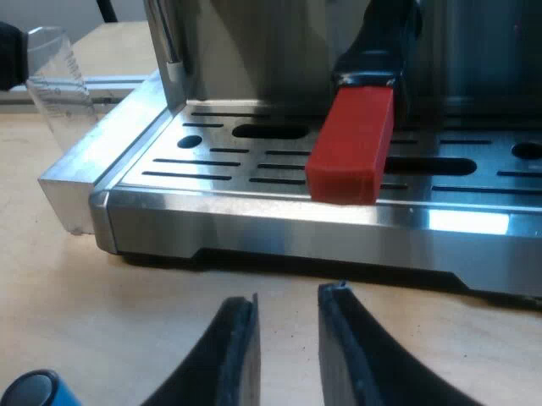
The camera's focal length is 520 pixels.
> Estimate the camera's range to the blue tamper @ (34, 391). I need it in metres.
approx. 0.207 metres
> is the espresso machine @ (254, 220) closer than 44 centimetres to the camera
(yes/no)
yes
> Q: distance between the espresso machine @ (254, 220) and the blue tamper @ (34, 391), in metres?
approx. 0.143 metres
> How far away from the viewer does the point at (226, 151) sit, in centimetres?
approx. 35.6 centimetres
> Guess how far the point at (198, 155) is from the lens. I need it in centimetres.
approx. 35.5 centimetres
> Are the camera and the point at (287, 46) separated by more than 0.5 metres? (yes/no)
no
